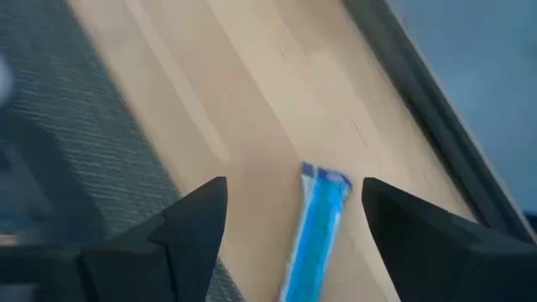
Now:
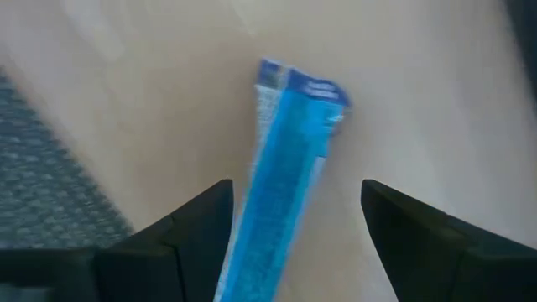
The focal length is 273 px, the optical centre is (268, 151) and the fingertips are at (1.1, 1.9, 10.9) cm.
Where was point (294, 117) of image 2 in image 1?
[322, 193]
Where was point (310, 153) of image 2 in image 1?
[333, 209]
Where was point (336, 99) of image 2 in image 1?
[343, 182]
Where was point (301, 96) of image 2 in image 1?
[325, 181]
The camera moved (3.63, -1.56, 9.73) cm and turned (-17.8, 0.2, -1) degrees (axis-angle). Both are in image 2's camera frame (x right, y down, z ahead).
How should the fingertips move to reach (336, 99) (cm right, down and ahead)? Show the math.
In image 1: (343, 182)
Lens distortion: small
Without the rotation = (343, 182) rotated by (17.8, -0.2, 1) degrees = (343, 98)
Parallax in x = 343 - 336 = 7 px, too small to triangulate
Estimated depth ≈ 10.6 cm
Right of the camera = (x - centre x) × depth / focal length = (336 - 268) × 10.6 / 273 = 2.6 cm
Down from the camera = (y - centre y) × depth / focal length = (99 - 151) × 10.6 / 273 = -2.0 cm
Offset = (right, down, depth) - fingertips = (2.6, -2.0, 10.6) - (1.1, 1.9, 10.9) = (1.5, -3.9, -0.3) cm
Is that point where the fingertips would close? no
